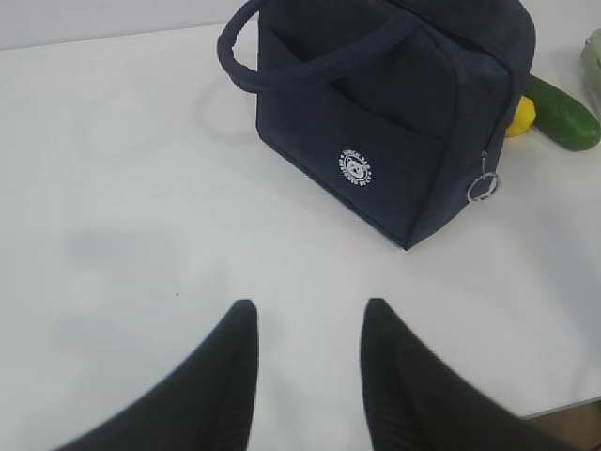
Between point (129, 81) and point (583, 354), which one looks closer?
point (583, 354)

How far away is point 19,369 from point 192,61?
391 millimetres

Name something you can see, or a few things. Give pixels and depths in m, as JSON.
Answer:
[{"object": "bag", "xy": [395, 104], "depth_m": 0.318}]

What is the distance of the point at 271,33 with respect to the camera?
1.251 ft

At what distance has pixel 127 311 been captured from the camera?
373mm

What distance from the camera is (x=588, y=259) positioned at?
0.397 meters

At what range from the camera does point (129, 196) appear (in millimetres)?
447

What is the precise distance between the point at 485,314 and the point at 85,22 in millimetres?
580

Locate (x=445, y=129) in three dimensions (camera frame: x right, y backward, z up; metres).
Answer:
(0.096, -0.308, 0.054)

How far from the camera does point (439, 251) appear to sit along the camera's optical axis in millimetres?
403

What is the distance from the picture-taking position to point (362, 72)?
32.1 cm

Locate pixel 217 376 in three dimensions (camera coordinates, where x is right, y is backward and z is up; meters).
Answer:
(-0.015, -0.081, -0.029)

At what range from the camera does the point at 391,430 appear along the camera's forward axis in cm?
8.6

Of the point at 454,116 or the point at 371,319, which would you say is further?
the point at 454,116

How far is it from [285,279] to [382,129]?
14.7 cm

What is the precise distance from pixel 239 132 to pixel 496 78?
278 millimetres

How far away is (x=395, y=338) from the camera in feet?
0.310

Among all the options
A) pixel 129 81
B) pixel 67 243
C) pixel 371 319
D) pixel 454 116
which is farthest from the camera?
pixel 129 81
